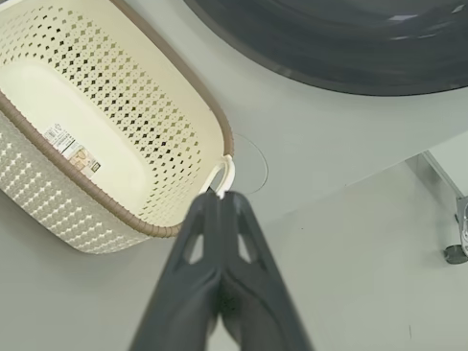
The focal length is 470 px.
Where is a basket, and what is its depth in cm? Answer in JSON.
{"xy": [86, 118], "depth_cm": 60.3}
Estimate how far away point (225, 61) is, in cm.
54.6
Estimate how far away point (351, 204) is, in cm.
98.5
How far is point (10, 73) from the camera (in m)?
0.551
